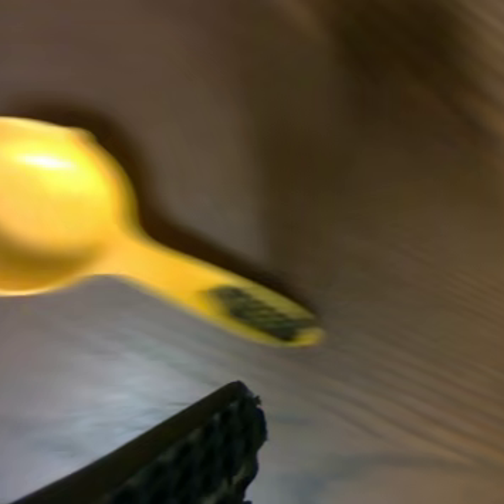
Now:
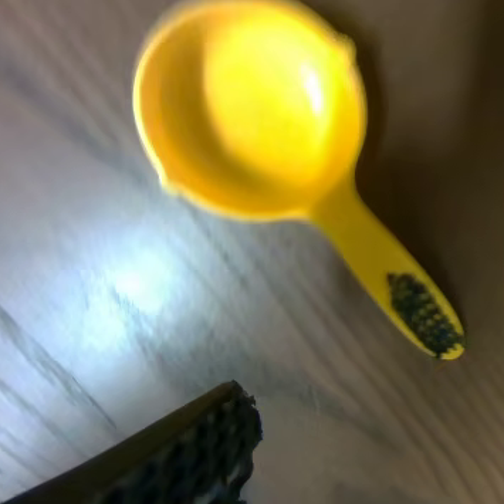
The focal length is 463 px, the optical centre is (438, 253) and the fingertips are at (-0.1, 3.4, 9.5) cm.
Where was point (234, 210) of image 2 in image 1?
[29, 289]
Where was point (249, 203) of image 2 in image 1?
[47, 281]
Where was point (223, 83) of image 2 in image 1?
out of view
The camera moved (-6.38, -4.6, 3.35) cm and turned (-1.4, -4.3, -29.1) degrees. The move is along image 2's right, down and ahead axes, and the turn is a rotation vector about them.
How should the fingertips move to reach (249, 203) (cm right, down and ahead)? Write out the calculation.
In image 1: (47, 281)
Lens distortion: small
Without the rotation = (47, 281) rotated by (1.4, 4.3, 29.1) degrees = (136, 94)
Parallax in x = 136 - 249 = -113 px
Pixels from centre = 136 - 438 = -302 px
Depth = (focal length * move right - pixels from centre * move ahead) / parallax = (463 * (-6.38) - (-302) * 3.35) / (-113) = (-2953.94 - (-1011.7)) / (-113) = -1942.24 / (-113) = 17.2 cm
Right of the camera = (x - centre x) * depth / focal length = (249 - 438) * 17.2 / 463 = -7.0 cm
Down from the camera = (y - centre y) * depth / focal length = (203 - 253) * 17.2 / 463 = -1.9 cm
Offset = (right, down, depth) - fingertips = (-7.0, -1.9, 17.2) - (-0.1, 3.4, 9.5) = (-6.9, -5.3, 7.7) cm
Between the fingers? no
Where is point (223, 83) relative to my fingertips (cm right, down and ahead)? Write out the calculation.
In image 1: out of view, so can't triangulate
Estimated depth ~ 16.5 cm
Right of the camera = (x - centre x) * depth / focal length = (223 - 438) * 16.5 / 463 = -7.7 cm
Down from the camera = (y - centre y) * depth / focal length = (83 - 253) * 16.5 / 463 = -6.1 cm
Offset = (right, down, depth) - fingertips = (-7.7, -6.1, 16.5) - (-0.1, 3.4, 9.5) = (-7.6, -9.5, 7.0) cm
Between the fingers? no
